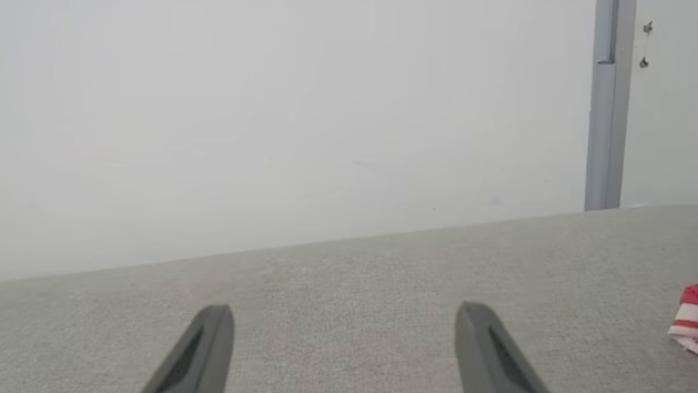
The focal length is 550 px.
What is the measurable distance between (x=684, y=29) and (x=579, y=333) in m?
0.509

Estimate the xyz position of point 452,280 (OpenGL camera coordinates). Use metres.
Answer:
(0.073, -0.059, -0.384)

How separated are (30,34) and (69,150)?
0.132 metres

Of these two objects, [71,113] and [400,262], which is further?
[71,113]

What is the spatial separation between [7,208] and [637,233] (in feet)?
2.247

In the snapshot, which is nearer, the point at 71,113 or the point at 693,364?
the point at 693,364

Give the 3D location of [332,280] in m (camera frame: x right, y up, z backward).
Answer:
(-0.012, -0.063, -0.405)

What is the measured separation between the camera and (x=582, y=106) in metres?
0.635

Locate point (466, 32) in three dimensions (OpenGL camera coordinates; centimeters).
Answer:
(12.8, 17.6, -60.7)

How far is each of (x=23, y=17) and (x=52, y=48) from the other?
41 mm

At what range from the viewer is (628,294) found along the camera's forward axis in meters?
0.345

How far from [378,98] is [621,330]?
1.267ft

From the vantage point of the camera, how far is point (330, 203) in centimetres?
67.0

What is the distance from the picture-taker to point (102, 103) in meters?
0.623

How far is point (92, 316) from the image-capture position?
40.2 cm

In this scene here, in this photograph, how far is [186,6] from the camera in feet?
1.935

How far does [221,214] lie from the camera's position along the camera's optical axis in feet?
2.207

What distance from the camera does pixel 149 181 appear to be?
657 millimetres

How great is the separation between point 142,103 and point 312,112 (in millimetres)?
193

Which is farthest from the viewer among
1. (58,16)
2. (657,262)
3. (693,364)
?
(58,16)

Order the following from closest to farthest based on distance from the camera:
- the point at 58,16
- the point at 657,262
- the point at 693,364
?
the point at 693,364
the point at 657,262
the point at 58,16

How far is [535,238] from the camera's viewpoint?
1.425 ft

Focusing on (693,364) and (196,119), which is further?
(196,119)
